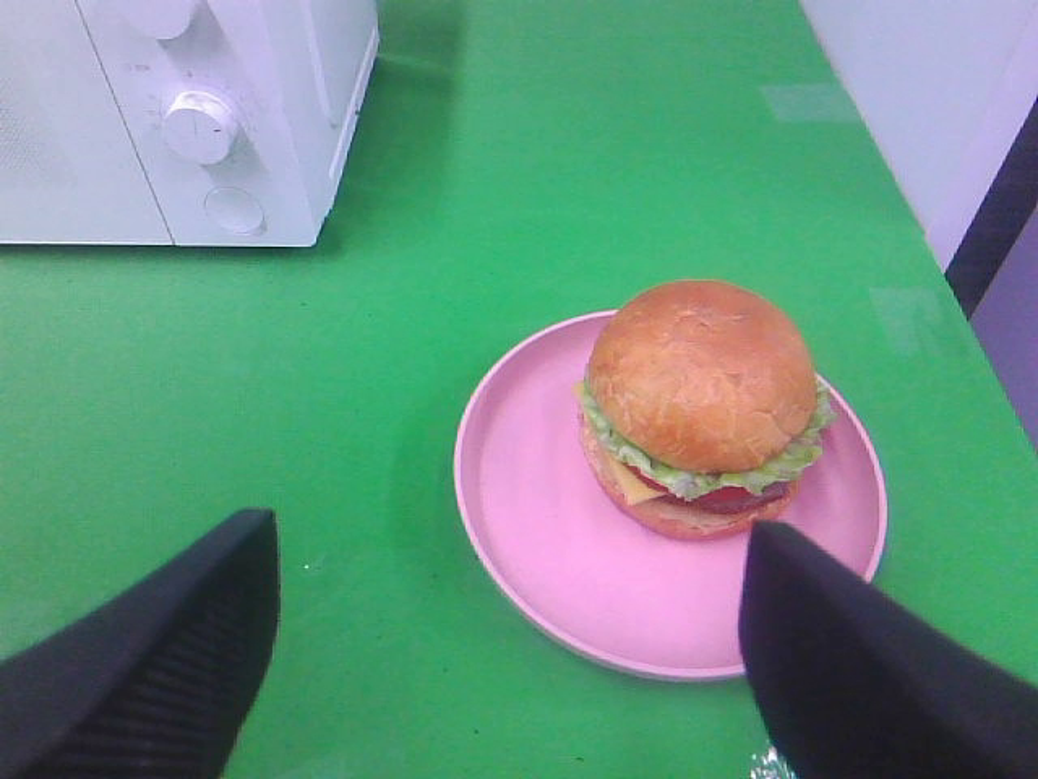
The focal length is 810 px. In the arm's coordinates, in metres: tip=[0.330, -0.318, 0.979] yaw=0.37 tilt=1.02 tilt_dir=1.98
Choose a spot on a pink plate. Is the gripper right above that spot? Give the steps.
Pink plate: pixel (534, 486)
Where the gripper would land: below the picture
Error right in the picture ≈ 0.000 m
Error up in the picture ≈ 0.146 m
Picture right, in the arm's axes = (cos(yaw), sin(yaw)) = (cos(0.37), sin(0.37)) = (0.932, 0.362)
Picture up, in the arm's axes = (-sin(yaw), cos(yaw)) = (-0.362, 0.932)
Move = error right × picture right + error up × picture up = 0.000 × (0.932, 0.362) + 0.146 × (-0.362, 0.932) = (-0.053, 0.136) m
Target = tip + move = (0.330, -0.318) + (-0.053, 0.136) = (0.277, -0.182) m
Length of the move = √((-0.053)² + 0.136²) = 0.146 m
Lined up (within 0.02 m)? 0.146 ≥ 0.02, so no
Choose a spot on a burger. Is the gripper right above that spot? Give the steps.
Burger: pixel (701, 406)
Where the gripper would land: below the picture
Error right in the picture ≈ 0.068 m
Error up in the picture ≈ 0.133 m
Picture right, in the arm's axes = (cos(yaw), sin(yaw)) = (cos(0.37), sin(0.37)) = (0.932, 0.362)
Picture up, in the arm's axes = (-sin(yaw), cos(yaw)) = (-0.362, 0.932)
Move = error right × picture right + error up × picture up = 0.068 × (0.932, 0.362) + 0.133 × (-0.362, 0.932) = (0.015, 0.149) m
Target = tip + move = (0.330, -0.318) + (0.015, 0.149) = (0.345, -0.169) m
Length of the move = √(0.015² + 0.149²) = 0.150 m
Lined up (within 0.02 m)? 0.150 ≥ 0.02, so no
